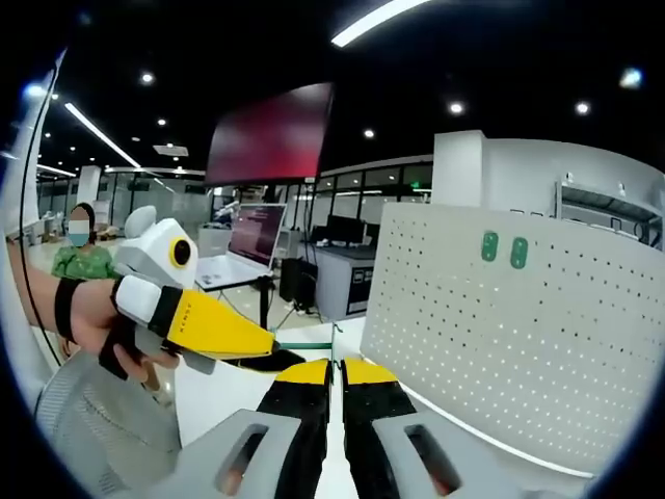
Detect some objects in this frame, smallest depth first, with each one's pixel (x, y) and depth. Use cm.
1. green plastic oval piece: [520, 245], 23.1 cm
2. green plastic oval piece: [489, 242], 27.3 cm
3. large flat screen: [280, 137], 60.8 cm
4. silver laptop: [249, 256], 79.6 cm
5. black computer monitor: [318, 233], 299.5 cm
6. black computer monitor: [343, 229], 308.7 cm
7. black computer monitor: [372, 230], 419.7 cm

